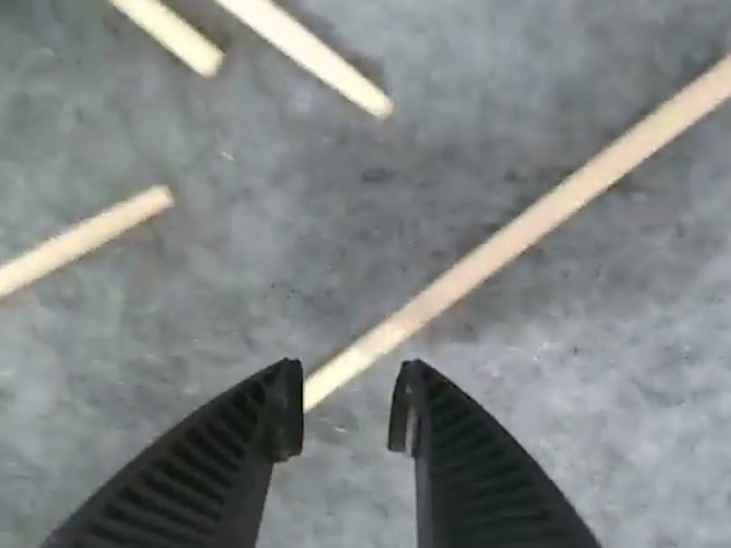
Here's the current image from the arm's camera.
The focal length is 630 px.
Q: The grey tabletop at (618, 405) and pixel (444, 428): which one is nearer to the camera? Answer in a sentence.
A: That's pixel (444, 428).
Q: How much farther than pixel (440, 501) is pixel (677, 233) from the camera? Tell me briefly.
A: 0.037 m, approximately.
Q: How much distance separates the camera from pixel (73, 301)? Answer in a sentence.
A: The camera is 0.139 m from pixel (73, 301).
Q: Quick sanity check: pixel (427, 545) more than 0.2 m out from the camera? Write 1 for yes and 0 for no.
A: 0
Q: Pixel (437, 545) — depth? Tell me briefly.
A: Roughly 0.083 m from the viewpoint.
